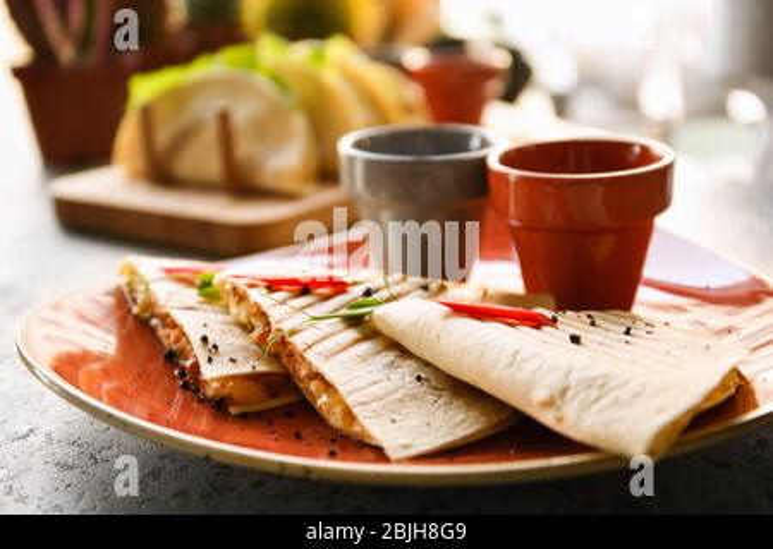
- Quick check: width of the red chili pepper strip at (502,314)? (in meters)
= 0.005
- Quick check: width of the red ceramic cup at (583,215)? (in meters)
= 0.064
- Quick check: width of the gray ceramic bowl? (in meters)
= 0.062
- Which of the red chili pepper strip at (502,314) and the wooden cutting board is the camera farther from?
= wooden cutting board
- I'd like the distance from the camera to the red ceramic cup at (583,215). (in meters)
= 0.589
- closest to cam between the gray ceramic bowl and the folded tortilla at (579,371)?
= folded tortilla
